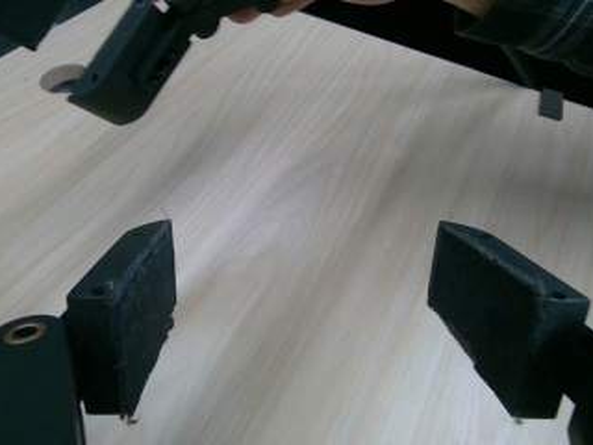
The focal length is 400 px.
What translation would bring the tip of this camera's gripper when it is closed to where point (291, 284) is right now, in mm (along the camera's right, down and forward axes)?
(-5, 36, 166)

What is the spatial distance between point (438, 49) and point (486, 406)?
410 millimetres

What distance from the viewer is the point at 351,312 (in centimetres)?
27.2

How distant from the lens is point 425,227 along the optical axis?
1.047ft

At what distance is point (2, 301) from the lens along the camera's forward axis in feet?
0.82

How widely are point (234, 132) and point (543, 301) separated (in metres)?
0.32

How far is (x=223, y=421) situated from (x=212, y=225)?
137mm

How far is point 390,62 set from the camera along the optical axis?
44.7 centimetres

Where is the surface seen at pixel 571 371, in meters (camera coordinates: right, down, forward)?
(0.047, 0.026, 0.072)

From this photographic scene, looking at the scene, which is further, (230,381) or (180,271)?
(180,271)

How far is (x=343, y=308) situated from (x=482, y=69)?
0.36 meters

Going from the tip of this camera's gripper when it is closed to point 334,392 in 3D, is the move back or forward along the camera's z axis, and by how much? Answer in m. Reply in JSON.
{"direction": "forward", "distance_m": 0.128}

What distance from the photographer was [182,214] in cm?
30.6

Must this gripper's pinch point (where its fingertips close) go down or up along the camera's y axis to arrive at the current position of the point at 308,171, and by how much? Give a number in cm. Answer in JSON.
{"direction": "up", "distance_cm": 5.1}

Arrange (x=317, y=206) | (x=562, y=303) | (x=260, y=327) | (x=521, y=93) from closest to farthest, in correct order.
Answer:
(x=562, y=303) → (x=260, y=327) → (x=317, y=206) → (x=521, y=93)

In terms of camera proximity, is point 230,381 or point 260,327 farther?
point 260,327

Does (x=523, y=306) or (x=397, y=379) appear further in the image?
(x=397, y=379)

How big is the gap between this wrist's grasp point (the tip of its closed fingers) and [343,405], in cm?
16.1

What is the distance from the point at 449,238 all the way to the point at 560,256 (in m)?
0.27

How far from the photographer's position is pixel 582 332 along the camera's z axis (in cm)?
7.1

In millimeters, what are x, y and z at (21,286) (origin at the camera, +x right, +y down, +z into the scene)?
(-186, 43, 258)

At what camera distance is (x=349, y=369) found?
0.820ft

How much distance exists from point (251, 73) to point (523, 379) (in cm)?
39.9

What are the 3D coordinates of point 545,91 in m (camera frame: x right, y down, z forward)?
(0.257, -0.136, 0.433)

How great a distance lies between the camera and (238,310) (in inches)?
10.42

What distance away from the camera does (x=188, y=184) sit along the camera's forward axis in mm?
323

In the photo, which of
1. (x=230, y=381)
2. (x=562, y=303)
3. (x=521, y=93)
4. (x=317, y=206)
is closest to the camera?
(x=562, y=303)
